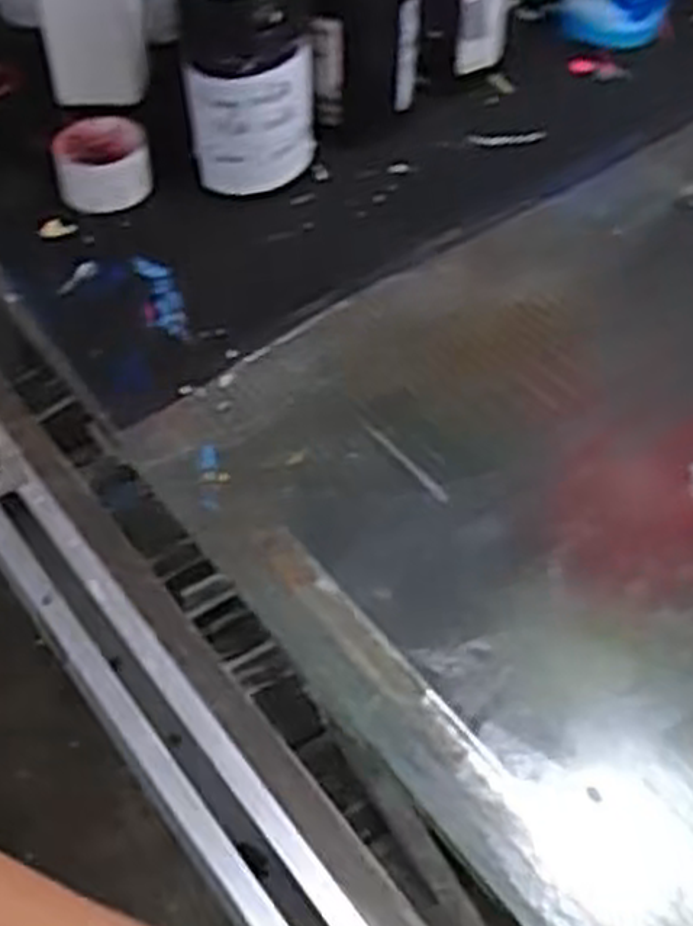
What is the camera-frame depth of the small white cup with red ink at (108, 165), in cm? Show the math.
Edges: (52, 165), (151, 165)
Real span across the line of sight ≈ 8.9 cm
Span in the image = 151 − 52 = 99 px
Focal length ≈ 1150 px
Depth = focal length × real span ÷ span in the image = 1150 × 8.9 ÷ 99 = 103.4 cm
